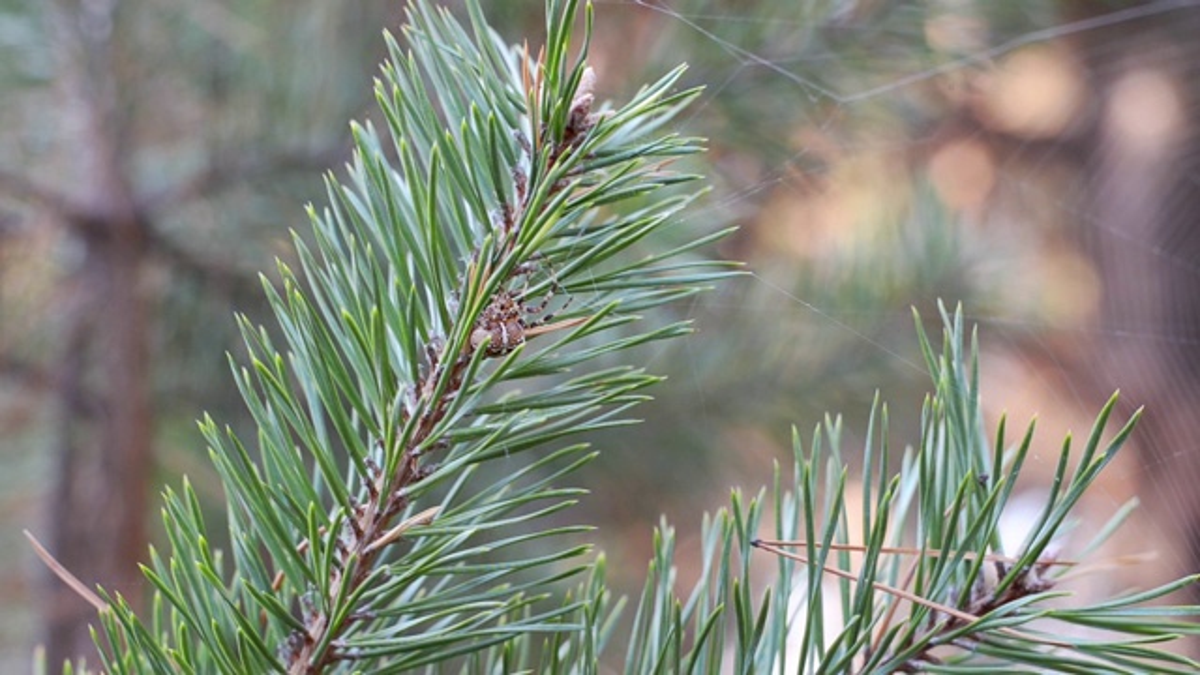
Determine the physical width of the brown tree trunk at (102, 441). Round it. Something like 0.1 m.
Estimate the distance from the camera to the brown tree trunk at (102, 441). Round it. About 1.9 m.
